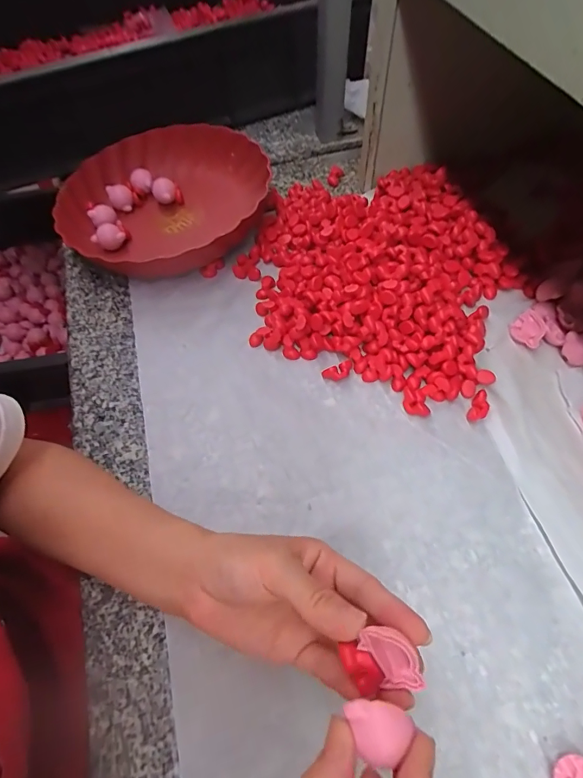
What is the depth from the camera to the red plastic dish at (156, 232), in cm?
50.4
